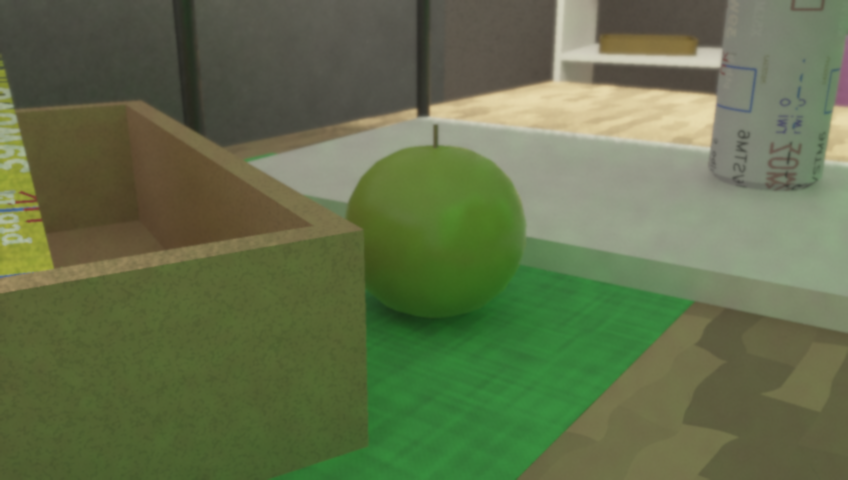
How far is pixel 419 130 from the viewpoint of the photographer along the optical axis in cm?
69.9

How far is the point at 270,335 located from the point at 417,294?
0.105 meters

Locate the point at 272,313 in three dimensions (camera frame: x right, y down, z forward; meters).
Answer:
(-0.044, 0.021, 0.224)

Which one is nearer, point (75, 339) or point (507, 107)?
point (75, 339)

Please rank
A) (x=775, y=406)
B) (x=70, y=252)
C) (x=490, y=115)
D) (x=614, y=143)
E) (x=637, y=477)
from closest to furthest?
1. (x=637, y=477)
2. (x=775, y=406)
3. (x=70, y=252)
4. (x=614, y=143)
5. (x=490, y=115)

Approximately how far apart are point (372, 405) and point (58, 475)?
0.109 meters

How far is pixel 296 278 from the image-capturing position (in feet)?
0.737

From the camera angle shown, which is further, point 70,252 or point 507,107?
point 507,107

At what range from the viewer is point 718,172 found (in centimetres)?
51.9

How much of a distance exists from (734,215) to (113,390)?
0.363 metres

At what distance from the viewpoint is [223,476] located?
23.0cm

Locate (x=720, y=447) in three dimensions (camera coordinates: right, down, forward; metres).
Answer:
(0.098, 0.069, 0.257)

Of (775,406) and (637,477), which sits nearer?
(637,477)

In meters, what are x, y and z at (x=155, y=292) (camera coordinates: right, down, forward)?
(-0.071, 0.014, 0.204)

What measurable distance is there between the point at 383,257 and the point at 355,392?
84 millimetres

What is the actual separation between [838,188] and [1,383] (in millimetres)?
498

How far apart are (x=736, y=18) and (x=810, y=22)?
0.044m

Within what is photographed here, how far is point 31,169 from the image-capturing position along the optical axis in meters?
0.444

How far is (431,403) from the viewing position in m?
0.282

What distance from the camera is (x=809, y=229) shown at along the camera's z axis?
0.425 metres

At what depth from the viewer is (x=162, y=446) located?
0.217 metres

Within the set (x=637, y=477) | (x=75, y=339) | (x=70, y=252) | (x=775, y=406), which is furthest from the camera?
(x=70, y=252)

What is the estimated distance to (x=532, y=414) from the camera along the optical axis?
0.901 ft
